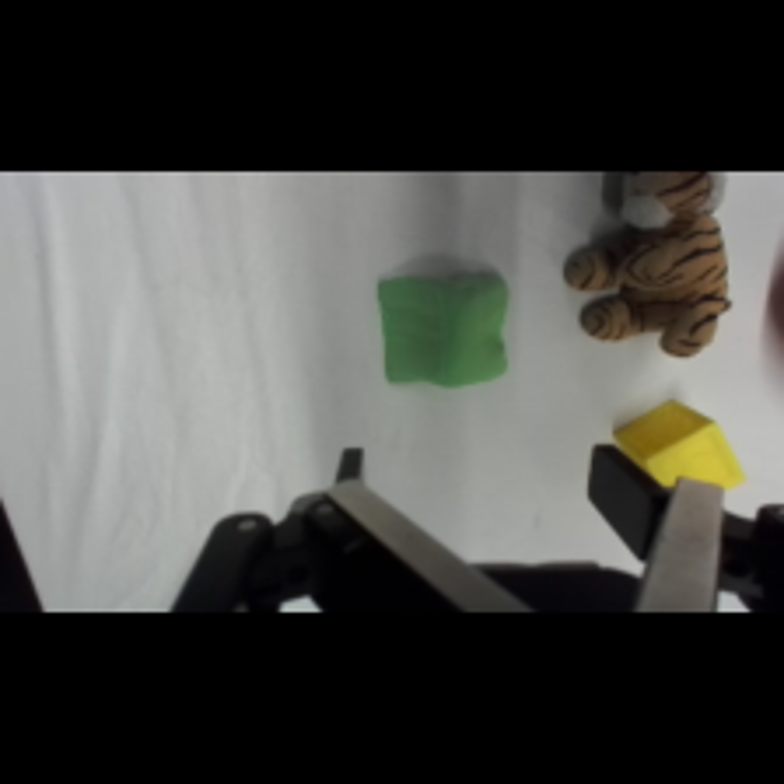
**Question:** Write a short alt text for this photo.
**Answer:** A robot gripper hovers over a white cloth holding a green object, a yellow block and a plush tiger.

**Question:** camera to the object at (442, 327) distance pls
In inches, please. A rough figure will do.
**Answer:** ~12 inches

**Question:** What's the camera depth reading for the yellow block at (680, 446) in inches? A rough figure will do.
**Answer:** ~12 inches

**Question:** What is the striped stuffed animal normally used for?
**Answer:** Playing with or cuddling

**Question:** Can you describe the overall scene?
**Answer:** A gripper with two dark and metallic fingers reaches in from the bottom over a wrinkled white cloth. A green, soft-looking block sits near the middle, with a toy tiger and a yellow angular block to its right. Part of a blurry reddish object shows at the right edge.

